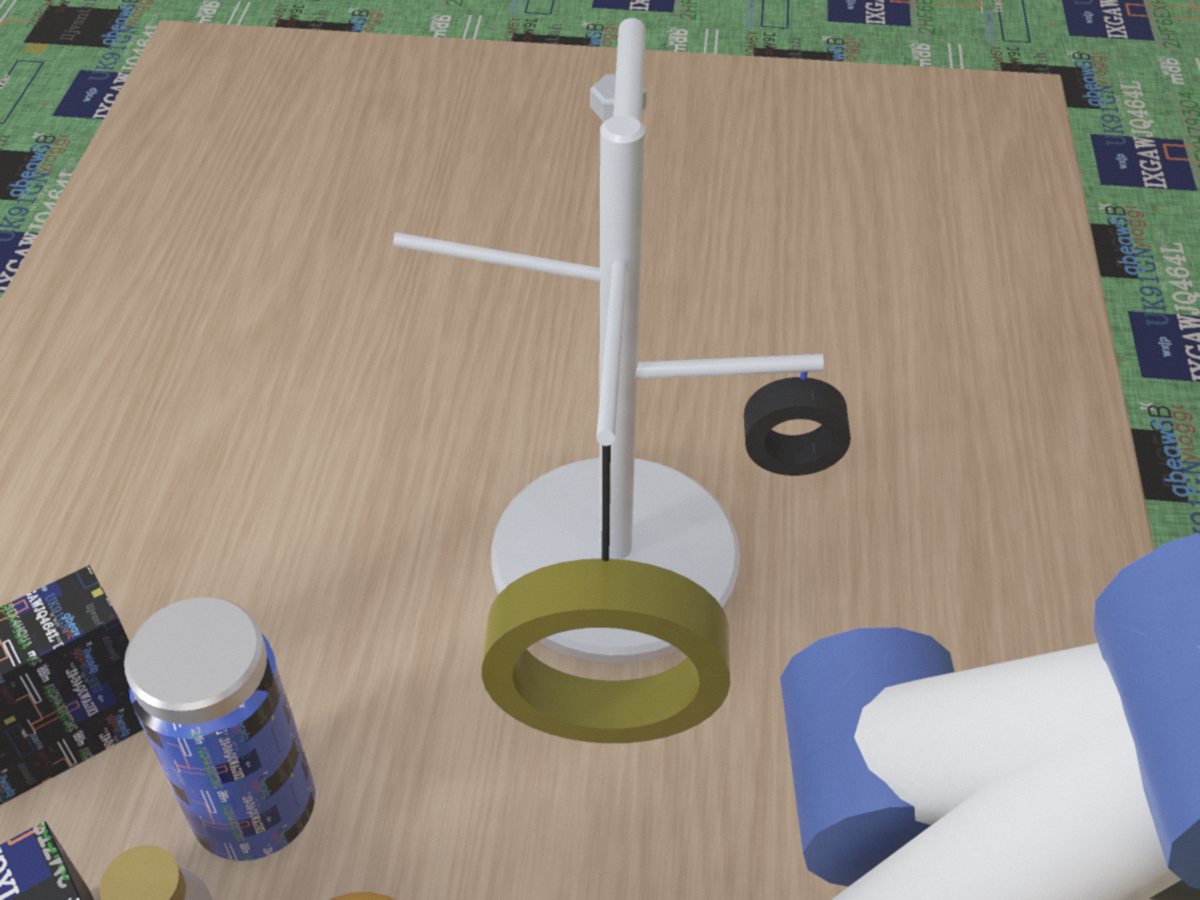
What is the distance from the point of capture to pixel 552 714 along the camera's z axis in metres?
0.592

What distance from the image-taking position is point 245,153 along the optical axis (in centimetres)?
102.4

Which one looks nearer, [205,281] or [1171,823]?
[1171,823]

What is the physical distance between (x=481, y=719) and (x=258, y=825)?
4.99 inches

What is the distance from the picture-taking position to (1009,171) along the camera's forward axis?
1012mm

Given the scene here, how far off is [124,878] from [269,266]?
1.625ft

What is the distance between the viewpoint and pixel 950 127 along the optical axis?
104.7 centimetres

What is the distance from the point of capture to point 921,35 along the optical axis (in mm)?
2313

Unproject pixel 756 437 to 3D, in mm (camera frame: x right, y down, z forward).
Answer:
(75, -6, 666)

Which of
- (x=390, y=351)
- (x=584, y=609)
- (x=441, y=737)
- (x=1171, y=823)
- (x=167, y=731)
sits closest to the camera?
(x=1171, y=823)

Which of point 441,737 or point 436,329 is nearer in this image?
point 441,737

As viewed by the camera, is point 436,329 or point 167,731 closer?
point 167,731

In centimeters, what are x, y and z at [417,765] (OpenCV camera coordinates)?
(-9.1, 15.7, 69.4)

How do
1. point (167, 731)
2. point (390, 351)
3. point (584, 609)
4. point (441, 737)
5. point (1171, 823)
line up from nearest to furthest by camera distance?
1. point (1171, 823)
2. point (584, 609)
3. point (167, 731)
4. point (441, 737)
5. point (390, 351)

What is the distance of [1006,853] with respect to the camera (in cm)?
34.8

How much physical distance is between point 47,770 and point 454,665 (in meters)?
0.205

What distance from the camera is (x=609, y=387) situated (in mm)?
505

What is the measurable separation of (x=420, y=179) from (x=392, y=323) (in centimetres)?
15.0

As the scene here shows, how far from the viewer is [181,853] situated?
663 millimetres

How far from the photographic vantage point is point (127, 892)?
538 mm

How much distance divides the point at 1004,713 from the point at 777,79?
81.1cm

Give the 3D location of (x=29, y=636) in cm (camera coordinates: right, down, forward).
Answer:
(-25.9, 8.5, 63.4)

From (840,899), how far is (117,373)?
620 millimetres
